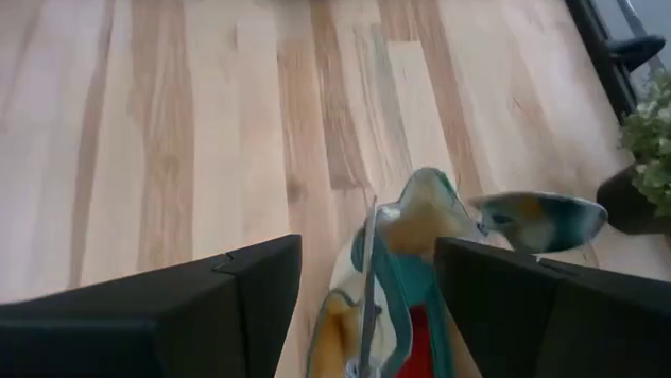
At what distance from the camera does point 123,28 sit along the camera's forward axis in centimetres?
38.4

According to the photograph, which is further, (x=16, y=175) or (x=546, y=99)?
(x=546, y=99)

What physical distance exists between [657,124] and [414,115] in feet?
0.67

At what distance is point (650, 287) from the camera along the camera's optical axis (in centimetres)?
5.7

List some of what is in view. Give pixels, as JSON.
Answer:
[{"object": "trowel blade", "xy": [538, 216]}]

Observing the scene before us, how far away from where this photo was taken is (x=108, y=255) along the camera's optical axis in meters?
0.30

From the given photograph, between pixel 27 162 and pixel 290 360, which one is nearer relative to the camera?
pixel 290 360

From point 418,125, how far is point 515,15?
0.23 meters

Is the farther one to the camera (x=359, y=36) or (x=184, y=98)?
(x=359, y=36)

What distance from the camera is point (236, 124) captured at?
356 millimetres

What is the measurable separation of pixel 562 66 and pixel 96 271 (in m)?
0.56

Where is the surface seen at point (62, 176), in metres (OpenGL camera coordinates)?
(-0.253, 0.011, -0.317)

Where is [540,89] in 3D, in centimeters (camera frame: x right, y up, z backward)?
(25.1, 12.1, -41.9)

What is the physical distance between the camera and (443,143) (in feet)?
1.23

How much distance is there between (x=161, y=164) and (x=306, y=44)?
209 mm

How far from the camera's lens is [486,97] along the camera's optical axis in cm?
40.5

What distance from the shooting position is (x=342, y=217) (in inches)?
13.12

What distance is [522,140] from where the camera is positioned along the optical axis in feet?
1.28
